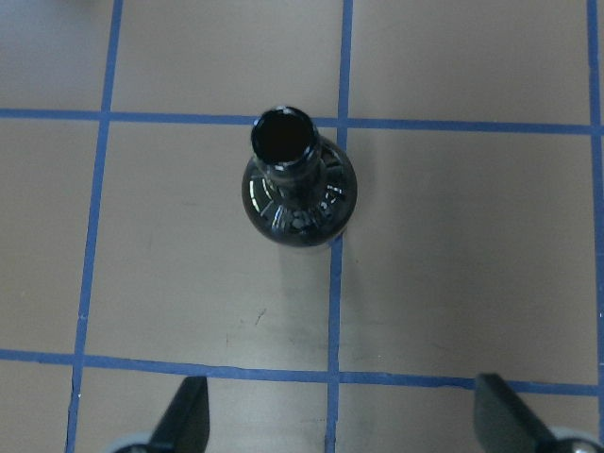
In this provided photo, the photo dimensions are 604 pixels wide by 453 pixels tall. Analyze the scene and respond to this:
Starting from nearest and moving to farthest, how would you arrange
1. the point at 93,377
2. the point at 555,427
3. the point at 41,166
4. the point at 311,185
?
the point at 311,185 → the point at 555,427 → the point at 93,377 → the point at 41,166

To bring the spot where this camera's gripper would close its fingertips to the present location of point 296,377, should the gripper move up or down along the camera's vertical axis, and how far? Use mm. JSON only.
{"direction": "down", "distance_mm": 81}

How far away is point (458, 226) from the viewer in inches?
16.10

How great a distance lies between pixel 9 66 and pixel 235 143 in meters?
0.26

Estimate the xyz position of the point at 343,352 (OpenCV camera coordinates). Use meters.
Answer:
(0.034, 0.117, 0.401)

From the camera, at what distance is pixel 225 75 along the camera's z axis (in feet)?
1.44

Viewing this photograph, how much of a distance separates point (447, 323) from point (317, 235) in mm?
207

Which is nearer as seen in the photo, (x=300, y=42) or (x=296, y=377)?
(x=296, y=377)

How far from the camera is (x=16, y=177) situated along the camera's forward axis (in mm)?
439

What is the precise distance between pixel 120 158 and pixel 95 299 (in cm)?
14.1

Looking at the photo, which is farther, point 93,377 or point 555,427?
point 93,377

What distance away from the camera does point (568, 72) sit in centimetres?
42.0

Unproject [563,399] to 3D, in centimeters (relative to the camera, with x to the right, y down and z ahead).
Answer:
(22.9, 15.5, 38.6)

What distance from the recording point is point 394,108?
426mm

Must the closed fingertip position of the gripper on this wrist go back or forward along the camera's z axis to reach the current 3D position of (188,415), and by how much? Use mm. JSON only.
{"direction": "back", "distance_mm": 39}

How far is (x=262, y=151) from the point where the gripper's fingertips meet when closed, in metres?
0.09

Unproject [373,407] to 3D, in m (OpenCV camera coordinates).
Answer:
(0.061, 0.164, 0.394)

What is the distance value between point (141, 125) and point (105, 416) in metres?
0.28

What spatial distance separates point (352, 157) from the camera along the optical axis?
42.2cm

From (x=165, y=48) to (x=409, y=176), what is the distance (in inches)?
10.96

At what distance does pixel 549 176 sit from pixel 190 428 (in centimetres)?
40.1

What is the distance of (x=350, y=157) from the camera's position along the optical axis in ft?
1.39

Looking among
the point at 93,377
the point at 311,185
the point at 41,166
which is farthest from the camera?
the point at 41,166

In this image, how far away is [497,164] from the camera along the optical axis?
1.358ft

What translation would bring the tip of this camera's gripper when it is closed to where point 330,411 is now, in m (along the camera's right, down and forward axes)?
(0.010, 0.111, 0.235)

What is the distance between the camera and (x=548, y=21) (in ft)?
1.40

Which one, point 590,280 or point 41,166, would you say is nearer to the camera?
point 590,280
